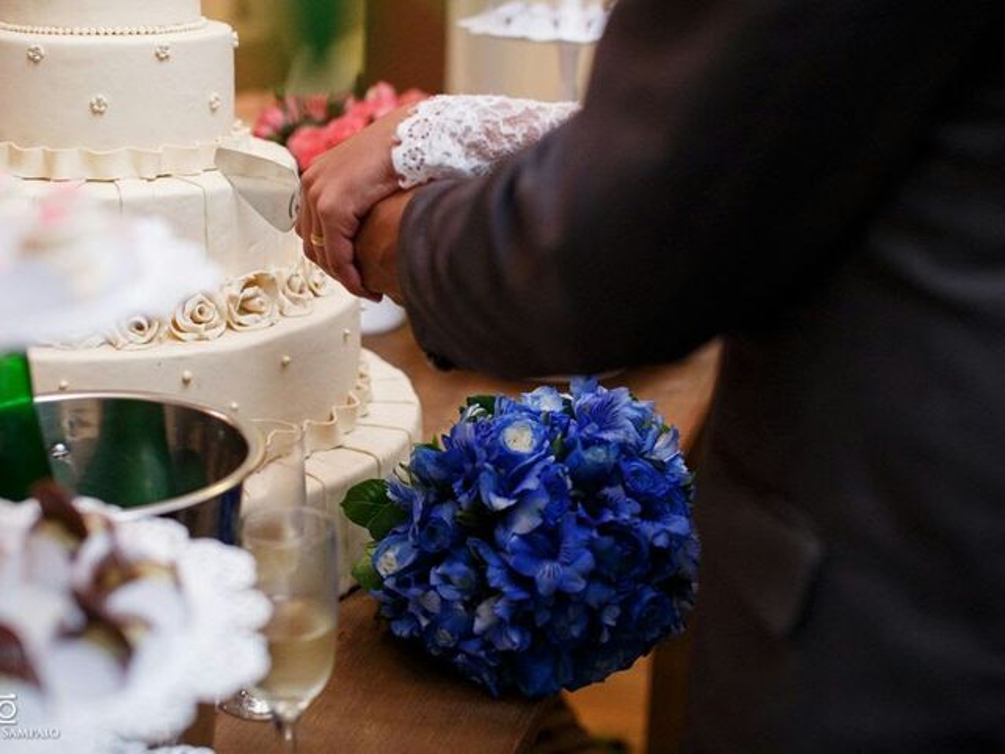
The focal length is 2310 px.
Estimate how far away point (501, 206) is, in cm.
125.8
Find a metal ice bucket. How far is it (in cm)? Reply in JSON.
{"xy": [186, 446], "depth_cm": 141.9}
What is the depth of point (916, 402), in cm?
122.7
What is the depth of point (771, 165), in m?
1.184
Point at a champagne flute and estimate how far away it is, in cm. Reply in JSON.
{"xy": [264, 495], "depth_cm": 149.4}
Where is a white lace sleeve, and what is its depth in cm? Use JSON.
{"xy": [470, 134], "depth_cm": 149.2}
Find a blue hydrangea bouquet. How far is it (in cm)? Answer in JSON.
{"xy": [534, 538], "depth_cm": 160.2}
